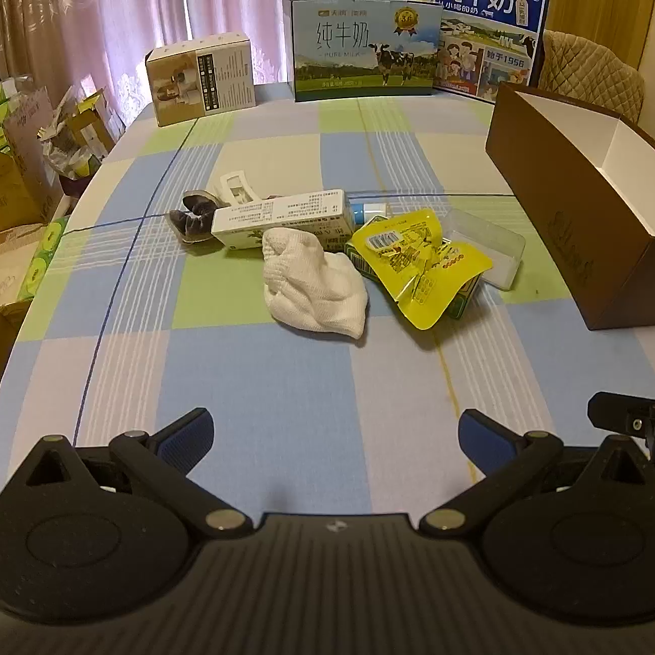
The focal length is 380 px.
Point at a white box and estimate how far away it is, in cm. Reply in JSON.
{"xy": [322, 214], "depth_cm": 29.8}
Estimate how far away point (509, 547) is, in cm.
4.9
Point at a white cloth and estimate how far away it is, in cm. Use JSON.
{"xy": [314, 289], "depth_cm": 26.9}
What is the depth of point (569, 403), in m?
0.255
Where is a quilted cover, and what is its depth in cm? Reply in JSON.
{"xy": [580, 69], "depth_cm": 61.3}
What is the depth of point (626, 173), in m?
0.444
